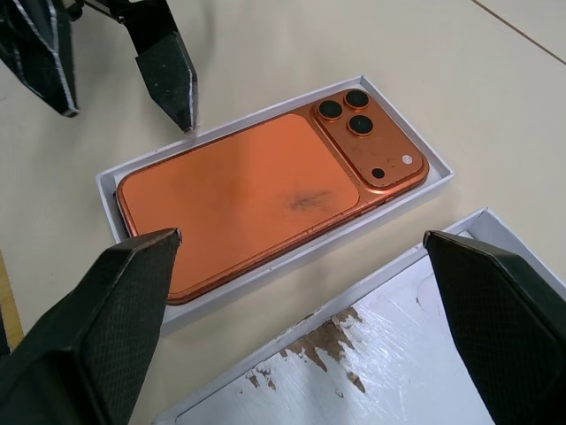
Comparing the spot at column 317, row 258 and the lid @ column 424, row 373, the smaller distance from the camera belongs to the lid @ column 424, row 373.
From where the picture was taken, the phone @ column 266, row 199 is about 17.8 centimetres away.
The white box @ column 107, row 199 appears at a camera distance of 18.0 centimetres.
